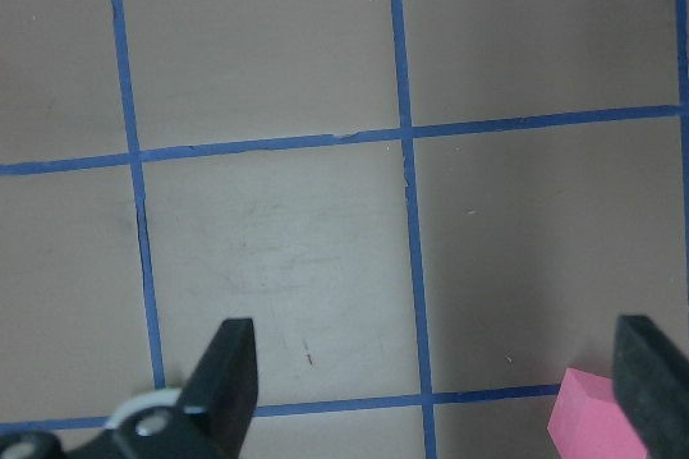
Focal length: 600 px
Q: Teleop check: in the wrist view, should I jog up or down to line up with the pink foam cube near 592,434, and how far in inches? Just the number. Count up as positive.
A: -8.7
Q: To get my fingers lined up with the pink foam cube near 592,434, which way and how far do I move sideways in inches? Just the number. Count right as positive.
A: 5.6
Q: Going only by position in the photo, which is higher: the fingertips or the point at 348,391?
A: the fingertips
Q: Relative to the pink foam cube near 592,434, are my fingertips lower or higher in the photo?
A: higher
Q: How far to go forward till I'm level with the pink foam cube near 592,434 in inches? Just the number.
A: 10.9
